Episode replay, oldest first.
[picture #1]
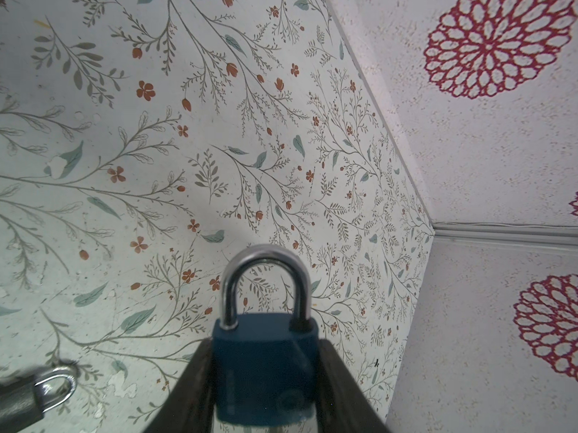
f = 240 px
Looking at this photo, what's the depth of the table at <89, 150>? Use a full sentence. The table at <89, 150> lies at roughly 18.8 cm from the camera.
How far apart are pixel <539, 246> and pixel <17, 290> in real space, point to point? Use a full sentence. Going straight from pixel <539, 246> to pixel <17, 290> covers 91.7 cm.
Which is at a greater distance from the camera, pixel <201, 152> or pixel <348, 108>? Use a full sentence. Of pixel <201, 152> and pixel <348, 108>, the one farther from the camera is pixel <348, 108>.
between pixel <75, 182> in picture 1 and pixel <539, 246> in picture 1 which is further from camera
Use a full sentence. Between pixel <75, 182> in picture 1 and pixel <539, 246> in picture 1, the object deeper in the scene is pixel <539, 246> in picture 1.
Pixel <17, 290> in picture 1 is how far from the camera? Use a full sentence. The photo places pixel <17, 290> in picture 1 at a depth of 16.0 cm.
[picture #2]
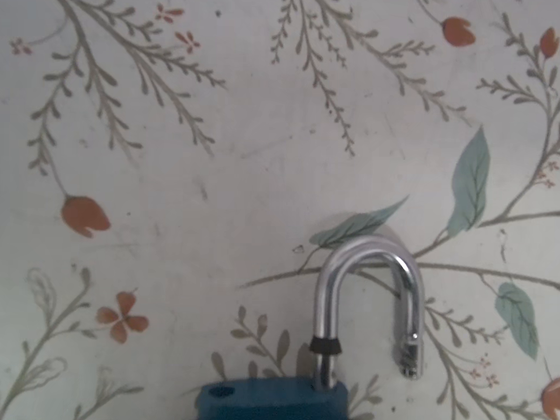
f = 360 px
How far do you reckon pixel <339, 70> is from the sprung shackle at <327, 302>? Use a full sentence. A straight line from pixel <339, 70> to the sprung shackle at <327, 302> would be 5.9 cm long.
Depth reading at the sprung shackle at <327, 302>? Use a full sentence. Relative to the camera, the sprung shackle at <327, 302> sits at a depth of 9.4 cm.
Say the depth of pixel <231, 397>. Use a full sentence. Along the camera's viewing axis, pixel <231, 397> is 8.2 cm out.
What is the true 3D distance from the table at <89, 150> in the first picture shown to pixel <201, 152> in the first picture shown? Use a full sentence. Pixel <201, 152> in the first picture shown lies at a distance from the table at <89, 150> in the first picture shown of about 10.0 cm.
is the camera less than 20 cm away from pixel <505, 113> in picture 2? Yes.
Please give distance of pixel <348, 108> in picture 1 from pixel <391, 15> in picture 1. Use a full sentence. The 3D distance between pixel <348, 108> in picture 1 and pixel <391, 15> in picture 1 comes to 15.3 cm.
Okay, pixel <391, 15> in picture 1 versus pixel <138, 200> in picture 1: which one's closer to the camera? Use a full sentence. Out of pixel <391, 15> in picture 1 and pixel <138, 200> in picture 1, closest to the camera is pixel <138, 200> in picture 1.
